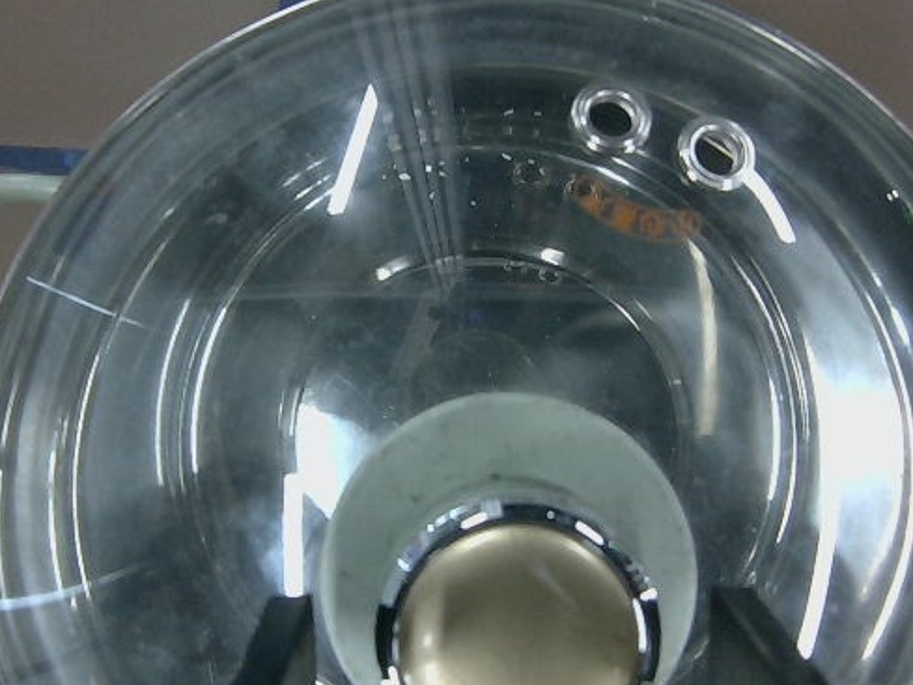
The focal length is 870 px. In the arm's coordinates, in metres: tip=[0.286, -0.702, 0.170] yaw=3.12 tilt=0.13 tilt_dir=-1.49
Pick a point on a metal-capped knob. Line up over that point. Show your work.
Metal-capped knob: pixel (519, 633)
Going straight down, the gripper lands at: (508, 626)
Error right in the image ~ 0.000 m
Error up in the image ~ 0.009 m
Image right, in the arm's axes = (cos(yaw), sin(yaw)) = (cos(3.12), sin(3.12)) = (-1.000, 0.022)
Image up, in the arm's axes = (-sin(yaw), cos(yaw)) = (-0.022, -1.000)
Move = error right * image right + error up * image up = 0.000 * (-1.000, 0.022) + 0.009 * (-0.022, -1.000) = (0.000, -0.009) m
New position = tip + move = (0.286, -0.702) + (0.000, -0.009) = (0.286, -0.711) m
Length of the move = sqrt(0.000**2 + (-0.009)**2) = 0.009 m
Lined up before moving (within 0.02 m)? 0.009 < 0.02, so yes
